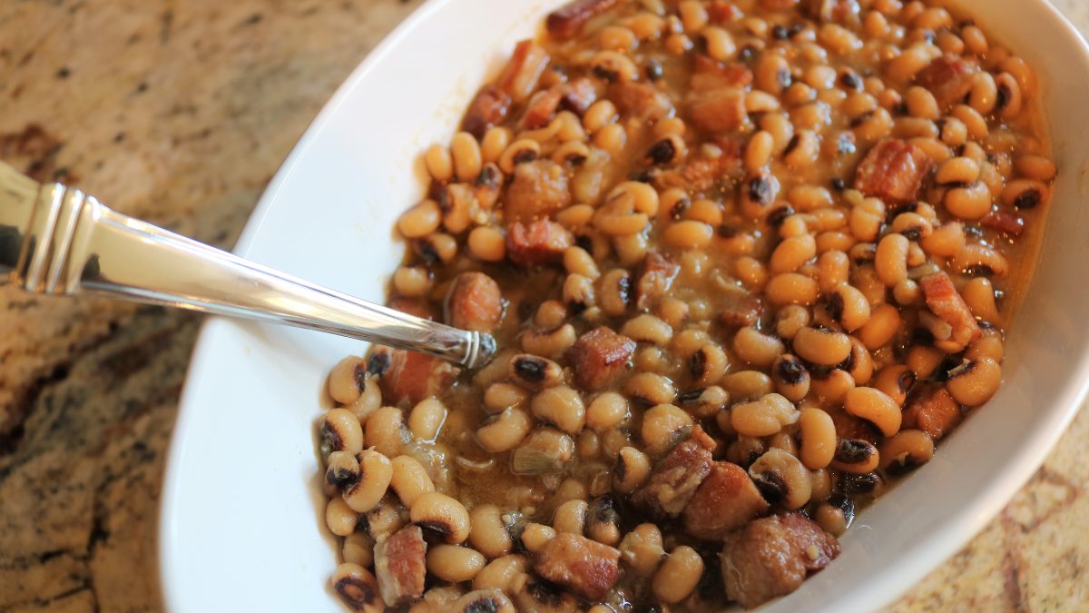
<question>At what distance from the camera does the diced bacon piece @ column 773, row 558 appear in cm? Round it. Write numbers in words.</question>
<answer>eighteen centimetres</answer>
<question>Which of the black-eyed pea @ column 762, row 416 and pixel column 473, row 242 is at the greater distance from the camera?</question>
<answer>pixel column 473, row 242</answer>
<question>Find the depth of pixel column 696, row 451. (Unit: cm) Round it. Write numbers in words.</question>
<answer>nineteen centimetres</answer>
